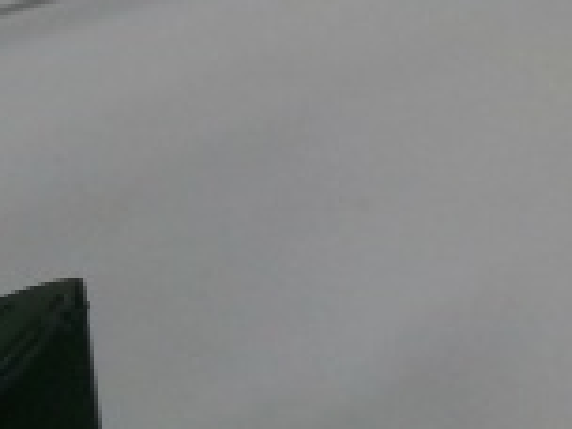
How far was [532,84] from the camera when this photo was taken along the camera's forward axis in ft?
0.711

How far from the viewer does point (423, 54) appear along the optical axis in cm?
22.1

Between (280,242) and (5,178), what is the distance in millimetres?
62

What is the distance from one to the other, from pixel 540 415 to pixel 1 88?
0.144 metres

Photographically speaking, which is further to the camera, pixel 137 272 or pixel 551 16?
pixel 551 16

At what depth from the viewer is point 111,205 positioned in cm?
18.2

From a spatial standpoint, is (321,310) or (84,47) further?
(84,47)

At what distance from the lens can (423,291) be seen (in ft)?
0.566

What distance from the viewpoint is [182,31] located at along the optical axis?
22.0 cm

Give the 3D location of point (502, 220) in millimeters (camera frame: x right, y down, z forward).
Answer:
(50, 1, 187)

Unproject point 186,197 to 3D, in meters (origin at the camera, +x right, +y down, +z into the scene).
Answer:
(-0.022, -0.004, 0.185)

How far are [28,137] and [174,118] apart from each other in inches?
1.31

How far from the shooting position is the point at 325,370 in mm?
159

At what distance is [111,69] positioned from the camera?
0.685ft

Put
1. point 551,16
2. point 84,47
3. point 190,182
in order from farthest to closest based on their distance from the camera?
point 551,16 > point 84,47 > point 190,182

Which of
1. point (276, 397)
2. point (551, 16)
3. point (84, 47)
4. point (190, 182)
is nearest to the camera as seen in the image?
point (276, 397)

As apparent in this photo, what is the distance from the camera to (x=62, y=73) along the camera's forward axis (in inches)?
8.15

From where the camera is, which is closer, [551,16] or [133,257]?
[133,257]

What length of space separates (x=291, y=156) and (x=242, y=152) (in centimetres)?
1.1

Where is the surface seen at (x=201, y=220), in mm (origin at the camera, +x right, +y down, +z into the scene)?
(-18, 1, 181)

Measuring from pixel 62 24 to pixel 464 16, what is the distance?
0.359ft

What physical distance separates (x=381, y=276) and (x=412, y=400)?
30 mm

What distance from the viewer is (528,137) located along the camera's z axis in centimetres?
20.4
